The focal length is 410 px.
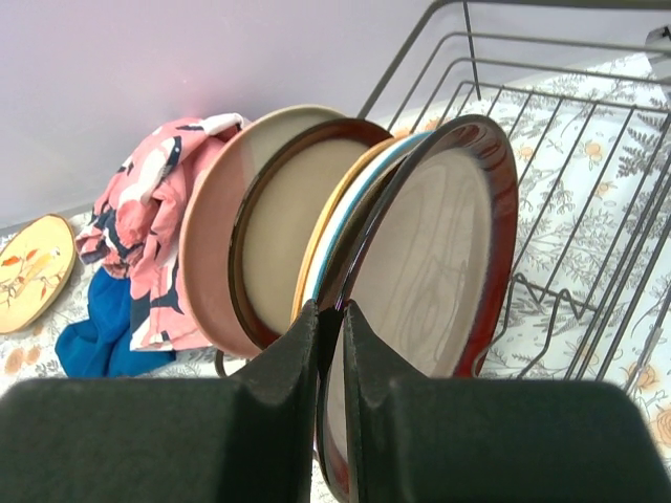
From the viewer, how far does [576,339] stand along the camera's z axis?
334 millimetres

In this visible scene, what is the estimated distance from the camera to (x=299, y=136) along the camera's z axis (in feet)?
0.924

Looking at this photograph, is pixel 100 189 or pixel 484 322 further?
pixel 100 189

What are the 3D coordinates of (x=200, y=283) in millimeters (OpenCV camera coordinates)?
(-91, 18, 277)

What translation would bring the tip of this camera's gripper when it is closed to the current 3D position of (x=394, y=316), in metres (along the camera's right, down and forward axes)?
(0.033, 0.013, 0.070)

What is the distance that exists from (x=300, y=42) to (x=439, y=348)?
339 millimetres

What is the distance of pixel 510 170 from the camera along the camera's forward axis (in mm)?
235

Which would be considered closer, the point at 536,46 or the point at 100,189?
the point at 536,46

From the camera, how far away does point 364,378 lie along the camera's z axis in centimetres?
7.9

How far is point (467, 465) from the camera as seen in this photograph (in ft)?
0.099

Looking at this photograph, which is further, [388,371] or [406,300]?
[406,300]

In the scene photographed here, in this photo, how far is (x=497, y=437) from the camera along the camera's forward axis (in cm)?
3.2

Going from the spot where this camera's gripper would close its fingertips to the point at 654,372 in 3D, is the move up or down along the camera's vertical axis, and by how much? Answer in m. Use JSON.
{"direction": "down", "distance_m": 0.068}

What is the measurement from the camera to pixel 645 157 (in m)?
0.367

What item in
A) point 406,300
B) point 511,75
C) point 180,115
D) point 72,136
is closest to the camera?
point 406,300

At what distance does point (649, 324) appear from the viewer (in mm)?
318

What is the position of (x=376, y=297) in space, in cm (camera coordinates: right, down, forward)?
(2.0, 2.0, 20.2)

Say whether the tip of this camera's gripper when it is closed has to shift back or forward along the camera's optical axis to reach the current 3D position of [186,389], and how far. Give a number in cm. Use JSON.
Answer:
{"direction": "back", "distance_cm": 11.5}

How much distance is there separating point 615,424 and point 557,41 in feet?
1.549

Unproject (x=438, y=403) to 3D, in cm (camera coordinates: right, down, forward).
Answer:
(0.8, 1.2, 3.3)

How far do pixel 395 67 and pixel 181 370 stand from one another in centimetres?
40.2

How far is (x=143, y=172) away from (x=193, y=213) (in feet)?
0.671

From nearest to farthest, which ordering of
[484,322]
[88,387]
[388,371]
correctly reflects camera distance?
[88,387] < [388,371] < [484,322]

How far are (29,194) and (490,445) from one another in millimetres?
858

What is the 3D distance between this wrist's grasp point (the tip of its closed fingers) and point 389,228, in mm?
64

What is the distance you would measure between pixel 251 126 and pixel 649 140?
0.358 meters

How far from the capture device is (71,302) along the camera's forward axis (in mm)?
605
